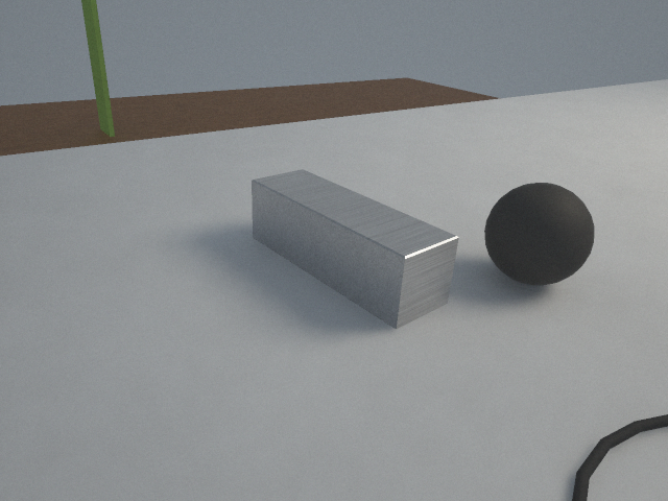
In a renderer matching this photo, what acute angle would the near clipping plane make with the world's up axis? 27 deg
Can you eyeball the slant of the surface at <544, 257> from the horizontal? 89 deg
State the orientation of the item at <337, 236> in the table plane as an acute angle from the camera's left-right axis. 49 deg
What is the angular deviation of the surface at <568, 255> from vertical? 2 deg
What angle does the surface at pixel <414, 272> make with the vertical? 0 deg
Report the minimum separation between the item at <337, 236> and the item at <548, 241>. 3 cm
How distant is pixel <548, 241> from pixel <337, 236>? 11 cm
